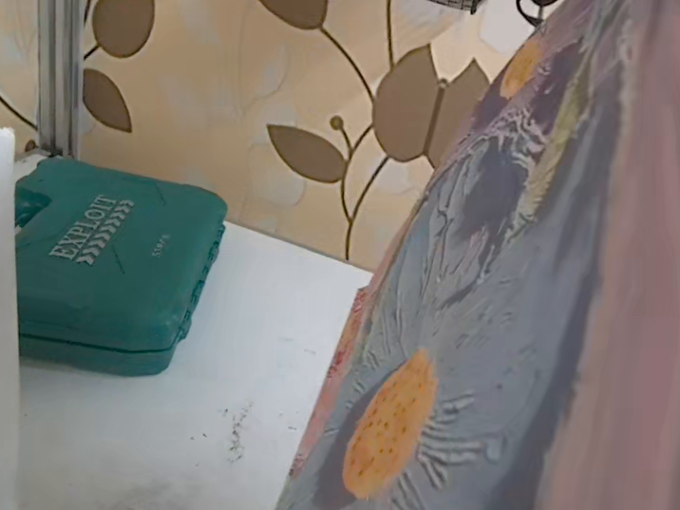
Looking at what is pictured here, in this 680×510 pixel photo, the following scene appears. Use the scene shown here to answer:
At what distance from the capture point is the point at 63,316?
1.717ft

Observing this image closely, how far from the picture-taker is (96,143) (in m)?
0.91

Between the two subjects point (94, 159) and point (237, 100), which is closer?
point (237, 100)

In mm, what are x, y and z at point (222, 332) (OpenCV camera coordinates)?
(-105, 68, 616)

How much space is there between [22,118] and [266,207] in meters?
0.30

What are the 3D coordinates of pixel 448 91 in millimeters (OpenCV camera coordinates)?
(131, -180, 737)

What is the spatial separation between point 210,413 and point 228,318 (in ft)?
0.40

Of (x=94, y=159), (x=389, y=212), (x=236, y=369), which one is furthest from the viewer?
(x=94, y=159)

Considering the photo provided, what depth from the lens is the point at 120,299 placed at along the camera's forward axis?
0.54 m

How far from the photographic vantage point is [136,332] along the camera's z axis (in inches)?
20.83

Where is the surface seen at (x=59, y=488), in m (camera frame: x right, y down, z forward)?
(-0.180, 0.144, 0.451)

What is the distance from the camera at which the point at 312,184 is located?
2.743 feet

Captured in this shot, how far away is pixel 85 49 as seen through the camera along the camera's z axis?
33.66 inches

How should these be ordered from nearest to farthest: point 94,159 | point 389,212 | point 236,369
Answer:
point 236,369, point 389,212, point 94,159

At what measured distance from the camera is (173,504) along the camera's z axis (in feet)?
1.49

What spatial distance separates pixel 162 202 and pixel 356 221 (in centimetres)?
25.6

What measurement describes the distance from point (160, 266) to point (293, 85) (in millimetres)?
306

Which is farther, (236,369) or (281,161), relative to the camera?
(281,161)

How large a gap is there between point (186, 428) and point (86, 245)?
7.33 inches

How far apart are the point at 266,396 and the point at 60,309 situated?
0.560 ft

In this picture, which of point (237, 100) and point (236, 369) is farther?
point (237, 100)

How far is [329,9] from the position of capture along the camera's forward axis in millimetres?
744

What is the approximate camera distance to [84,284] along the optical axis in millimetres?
545
